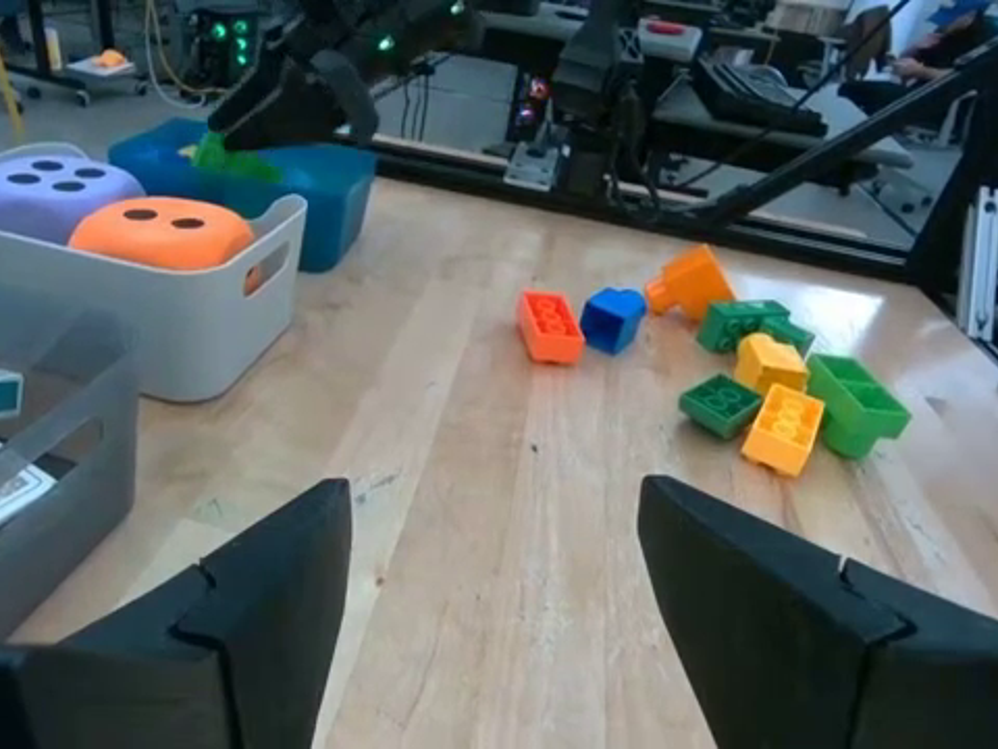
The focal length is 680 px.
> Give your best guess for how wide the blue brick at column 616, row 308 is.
approximately 4.2cm
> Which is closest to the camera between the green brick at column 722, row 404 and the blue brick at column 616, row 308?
the green brick
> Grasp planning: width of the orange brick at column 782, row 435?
approximately 3.4cm
